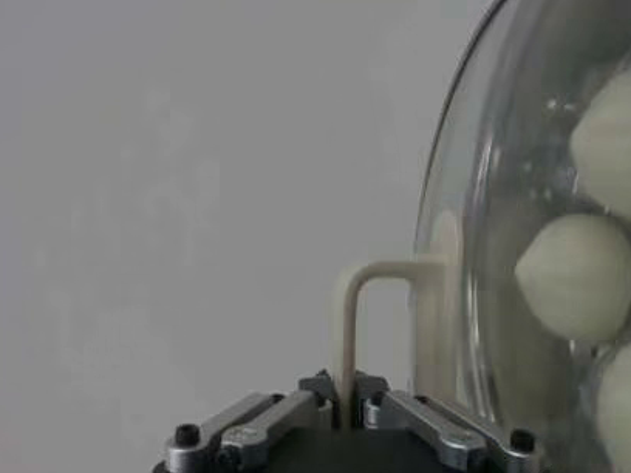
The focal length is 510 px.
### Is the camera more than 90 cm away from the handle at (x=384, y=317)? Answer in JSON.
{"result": false}

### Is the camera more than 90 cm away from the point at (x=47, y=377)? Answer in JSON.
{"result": false}

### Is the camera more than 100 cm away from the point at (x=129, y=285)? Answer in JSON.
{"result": false}

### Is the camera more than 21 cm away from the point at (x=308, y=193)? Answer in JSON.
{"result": true}

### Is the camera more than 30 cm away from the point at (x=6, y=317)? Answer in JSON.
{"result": true}

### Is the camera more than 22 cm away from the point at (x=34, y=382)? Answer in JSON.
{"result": true}

